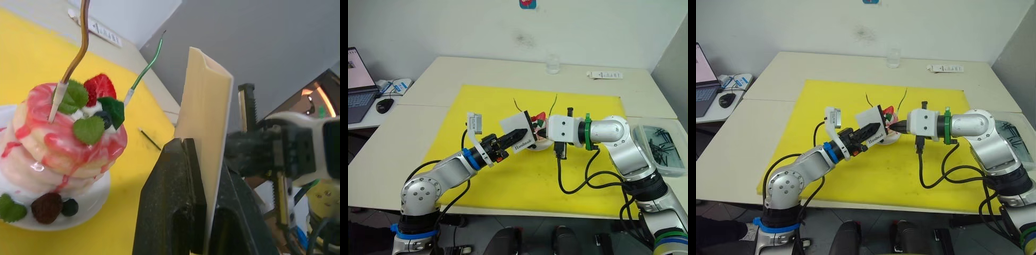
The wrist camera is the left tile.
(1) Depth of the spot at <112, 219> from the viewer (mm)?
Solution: about 201 millimetres
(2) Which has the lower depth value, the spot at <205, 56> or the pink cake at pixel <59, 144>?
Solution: the spot at <205, 56>
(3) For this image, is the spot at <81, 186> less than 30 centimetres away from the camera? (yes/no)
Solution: yes
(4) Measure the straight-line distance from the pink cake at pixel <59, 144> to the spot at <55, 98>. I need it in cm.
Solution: about 2.9 centimetres
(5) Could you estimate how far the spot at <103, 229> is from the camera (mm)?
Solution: about 187 millimetres
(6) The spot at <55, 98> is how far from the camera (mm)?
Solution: about 128 millimetres
